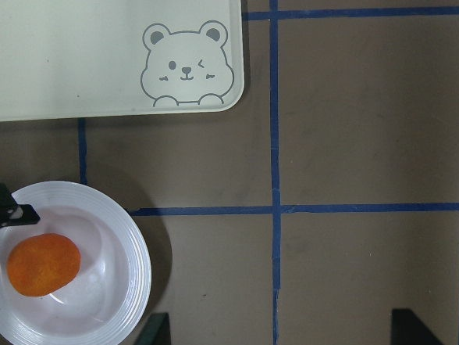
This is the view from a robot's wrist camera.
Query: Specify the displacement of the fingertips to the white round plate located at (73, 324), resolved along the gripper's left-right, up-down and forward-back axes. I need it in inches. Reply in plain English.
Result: 9.5 inches left, 5.9 inches down and 11.4 inches forward in the gripper frame.
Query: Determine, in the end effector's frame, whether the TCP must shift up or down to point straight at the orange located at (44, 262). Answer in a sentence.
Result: To aim directly at the orange located at (44, 262), the end effector must shift, in its own frame, down.
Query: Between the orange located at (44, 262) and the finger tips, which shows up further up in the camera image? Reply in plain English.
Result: In the camera image, the orange located at (44, 262) appears further up.
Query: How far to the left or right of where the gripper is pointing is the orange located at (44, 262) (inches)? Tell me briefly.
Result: 9.5 inches left, roughly.
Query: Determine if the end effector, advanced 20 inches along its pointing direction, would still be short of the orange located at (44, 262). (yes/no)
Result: No.
